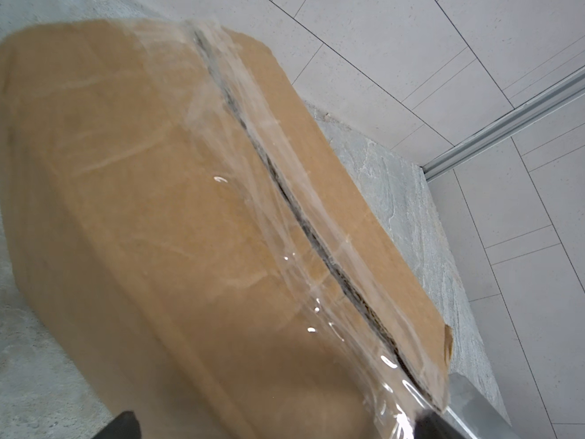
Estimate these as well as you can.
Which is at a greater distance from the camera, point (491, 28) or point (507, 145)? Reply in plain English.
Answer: Farther: point (507, 145)
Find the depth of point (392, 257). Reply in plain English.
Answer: That's 16 cm.
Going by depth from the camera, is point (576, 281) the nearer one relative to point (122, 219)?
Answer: no
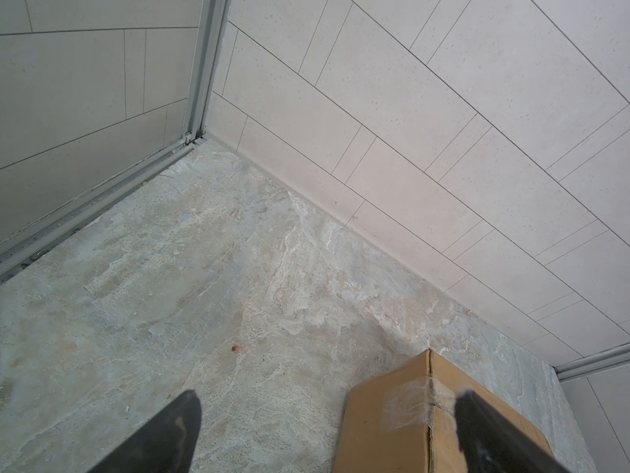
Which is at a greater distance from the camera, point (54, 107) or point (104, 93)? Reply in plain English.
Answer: Farther: point (104, 93)
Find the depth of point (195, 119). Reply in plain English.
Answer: That's 59 cm.
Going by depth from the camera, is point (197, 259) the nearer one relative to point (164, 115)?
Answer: yes
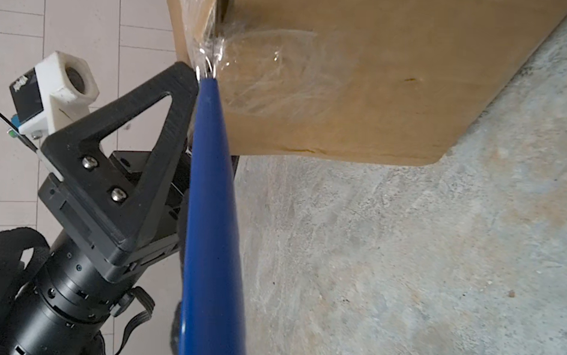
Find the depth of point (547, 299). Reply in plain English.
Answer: That's 23 cm.
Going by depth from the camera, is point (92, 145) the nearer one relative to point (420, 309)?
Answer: yes
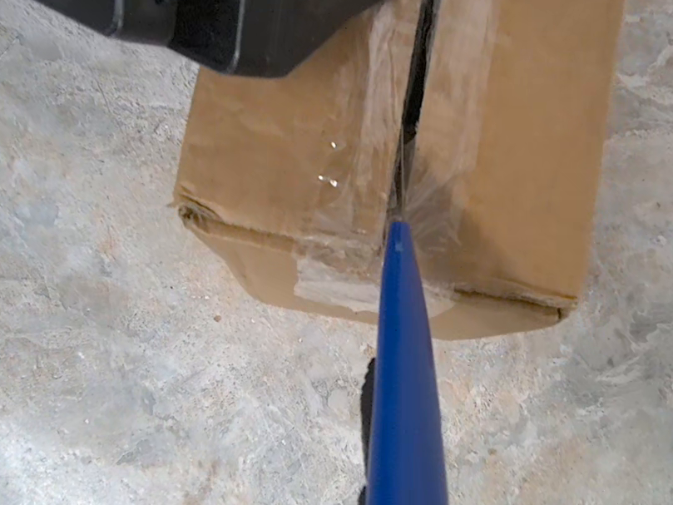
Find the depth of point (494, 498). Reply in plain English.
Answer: That's 31 cm.
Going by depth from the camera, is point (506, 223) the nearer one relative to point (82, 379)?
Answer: yes
